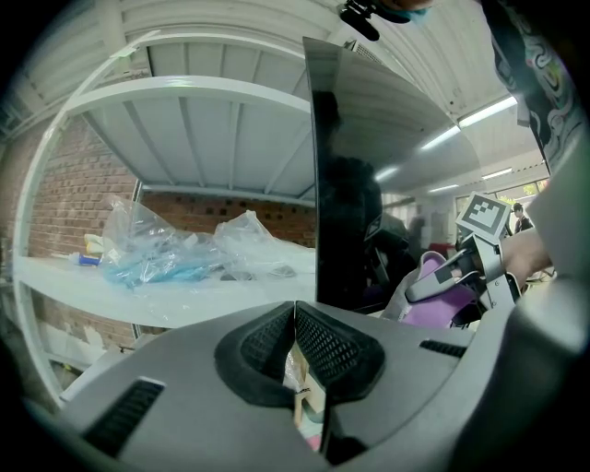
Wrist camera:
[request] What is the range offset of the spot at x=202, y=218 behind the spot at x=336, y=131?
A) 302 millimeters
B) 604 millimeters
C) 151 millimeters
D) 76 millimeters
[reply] B)
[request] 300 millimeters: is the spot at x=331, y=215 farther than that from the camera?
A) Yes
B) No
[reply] B)
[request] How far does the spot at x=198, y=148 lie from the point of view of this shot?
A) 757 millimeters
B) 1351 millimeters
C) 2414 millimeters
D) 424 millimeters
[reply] D)
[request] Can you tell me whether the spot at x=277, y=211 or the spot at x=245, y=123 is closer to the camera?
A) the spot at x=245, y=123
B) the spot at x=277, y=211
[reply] A)
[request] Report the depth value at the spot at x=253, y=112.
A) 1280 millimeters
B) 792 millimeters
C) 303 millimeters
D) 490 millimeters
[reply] C)
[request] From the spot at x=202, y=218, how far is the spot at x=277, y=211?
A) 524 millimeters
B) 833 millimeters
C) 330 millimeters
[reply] A)
